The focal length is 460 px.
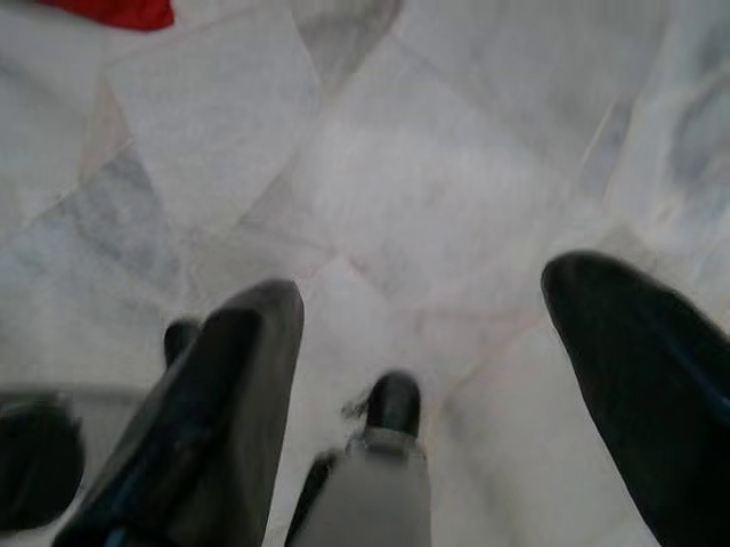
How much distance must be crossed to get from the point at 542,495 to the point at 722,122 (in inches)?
21.17

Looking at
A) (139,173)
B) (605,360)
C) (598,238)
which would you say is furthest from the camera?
(139,173)

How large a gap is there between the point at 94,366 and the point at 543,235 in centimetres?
66.8

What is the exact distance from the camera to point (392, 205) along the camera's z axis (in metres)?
0.633

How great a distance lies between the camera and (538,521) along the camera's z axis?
61.0cm

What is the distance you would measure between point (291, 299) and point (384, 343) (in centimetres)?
55.3

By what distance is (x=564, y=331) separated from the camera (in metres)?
0.096

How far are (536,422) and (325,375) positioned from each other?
0.289m

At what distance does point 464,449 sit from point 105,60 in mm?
770

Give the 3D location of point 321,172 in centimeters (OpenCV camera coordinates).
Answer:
(-5.9, -13.1, 64.6)

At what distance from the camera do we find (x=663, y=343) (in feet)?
0.213

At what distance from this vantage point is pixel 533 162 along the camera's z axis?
614 millimetres

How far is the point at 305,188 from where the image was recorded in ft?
2.129

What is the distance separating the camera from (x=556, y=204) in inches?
24.02

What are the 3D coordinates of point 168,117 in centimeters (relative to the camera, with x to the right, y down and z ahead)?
(-28.5, -21.8, 67.6)

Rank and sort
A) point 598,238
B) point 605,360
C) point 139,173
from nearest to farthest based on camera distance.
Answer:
point 605,360
point 598,238
point 139,173

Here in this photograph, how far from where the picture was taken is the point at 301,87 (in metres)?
0.651

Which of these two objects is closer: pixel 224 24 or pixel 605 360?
pixel 605 360

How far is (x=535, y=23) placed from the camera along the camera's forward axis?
61.9cm

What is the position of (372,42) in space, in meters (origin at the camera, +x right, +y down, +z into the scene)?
(0.012, -0.310, 0.640)

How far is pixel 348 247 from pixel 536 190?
26.3cm

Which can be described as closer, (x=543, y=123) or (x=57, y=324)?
(x=543, y=123)
